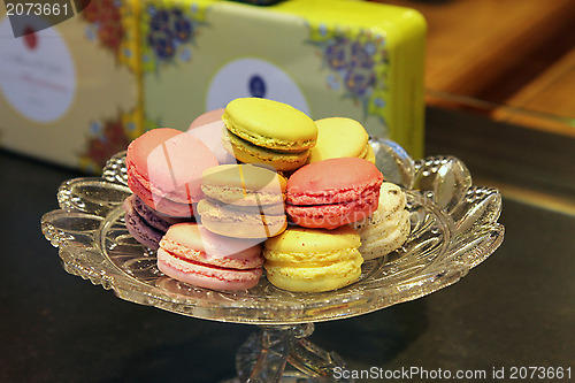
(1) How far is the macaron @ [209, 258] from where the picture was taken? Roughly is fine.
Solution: 508 mm
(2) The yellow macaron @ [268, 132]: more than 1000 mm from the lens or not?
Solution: No
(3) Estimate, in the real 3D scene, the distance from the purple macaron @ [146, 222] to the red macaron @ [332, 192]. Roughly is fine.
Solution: 96 mm
